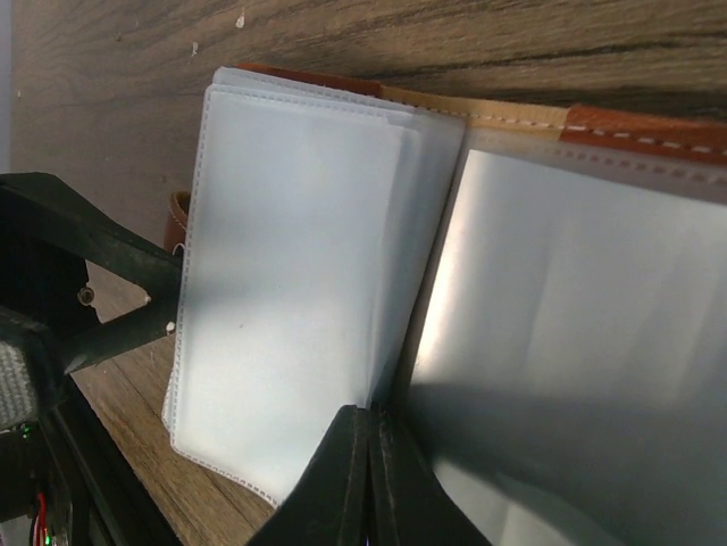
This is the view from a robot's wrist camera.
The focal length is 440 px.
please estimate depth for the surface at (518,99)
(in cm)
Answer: Roughly 7.7 cm.
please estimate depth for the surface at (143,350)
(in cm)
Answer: Roughly 20.8 cm.
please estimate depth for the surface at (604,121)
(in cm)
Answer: Roughly 6.7 cm.
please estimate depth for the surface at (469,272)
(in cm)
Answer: Roughly 8.0 cm.
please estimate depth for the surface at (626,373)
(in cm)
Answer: Roughly 6.5 cm.
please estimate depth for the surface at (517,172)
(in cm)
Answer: Roughly 7.5 cm.
